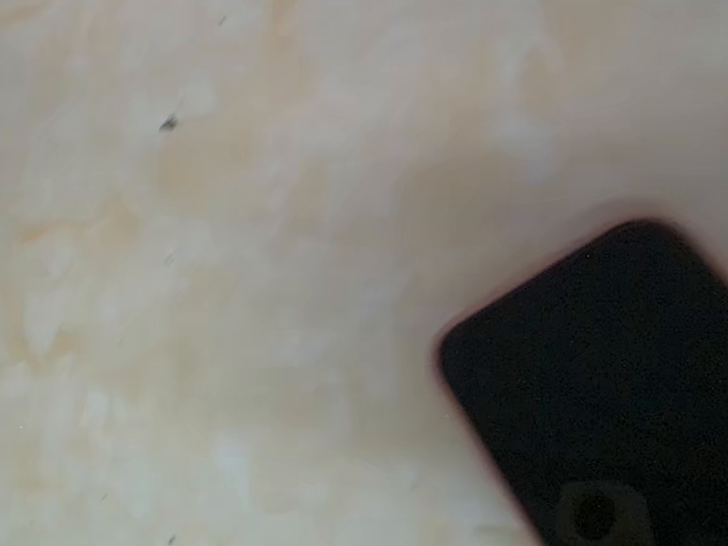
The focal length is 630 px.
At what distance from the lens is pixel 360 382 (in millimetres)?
213

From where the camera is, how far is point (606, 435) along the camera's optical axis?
182mm

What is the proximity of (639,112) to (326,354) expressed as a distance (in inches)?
4.43

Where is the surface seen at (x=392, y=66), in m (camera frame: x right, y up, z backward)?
(0.007, 0.070, -0.239)

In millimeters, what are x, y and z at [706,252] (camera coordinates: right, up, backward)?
(84, 5, -197)

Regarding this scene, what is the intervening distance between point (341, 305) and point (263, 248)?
0.037 m

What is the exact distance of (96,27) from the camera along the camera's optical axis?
11.60 inches

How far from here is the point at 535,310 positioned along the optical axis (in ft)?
0.639

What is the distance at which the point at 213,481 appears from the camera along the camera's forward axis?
0.713ft

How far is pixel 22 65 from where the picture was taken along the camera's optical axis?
12.08 inches

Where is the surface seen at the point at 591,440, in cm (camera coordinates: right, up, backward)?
(5.3, -3.9, -18.3)

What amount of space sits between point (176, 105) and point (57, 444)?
0.146 m

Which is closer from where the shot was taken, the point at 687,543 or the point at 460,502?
the point at 687,543

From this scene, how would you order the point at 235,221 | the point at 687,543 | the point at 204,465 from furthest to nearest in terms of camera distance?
the point at 235,221, the point at 204,465, the point at 687,543

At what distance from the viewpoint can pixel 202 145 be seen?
0.840 ft

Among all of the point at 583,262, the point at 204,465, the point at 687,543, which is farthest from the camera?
the point at 204,465

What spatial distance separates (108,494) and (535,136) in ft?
0.621

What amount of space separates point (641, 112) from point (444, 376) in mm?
90

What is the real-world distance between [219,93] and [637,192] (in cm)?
15.2

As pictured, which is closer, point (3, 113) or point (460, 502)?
point (460, 502)

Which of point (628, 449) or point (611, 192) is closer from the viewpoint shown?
point (628, 449)

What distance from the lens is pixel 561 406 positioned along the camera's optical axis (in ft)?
0.612

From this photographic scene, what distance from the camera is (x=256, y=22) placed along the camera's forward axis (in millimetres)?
264
